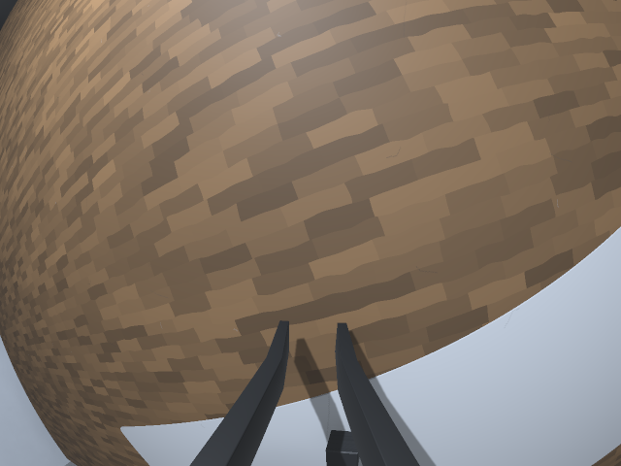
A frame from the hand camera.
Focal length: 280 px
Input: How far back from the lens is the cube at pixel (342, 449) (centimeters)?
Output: 12.4 cm
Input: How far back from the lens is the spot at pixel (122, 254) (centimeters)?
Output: 16.7 cm
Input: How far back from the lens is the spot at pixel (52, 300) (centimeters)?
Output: 21.1 cm
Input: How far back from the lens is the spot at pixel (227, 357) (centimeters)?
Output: 15.4 cm
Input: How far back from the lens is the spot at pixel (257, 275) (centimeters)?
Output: 14.2 cm
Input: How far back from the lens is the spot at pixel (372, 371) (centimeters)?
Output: 13.4 cm
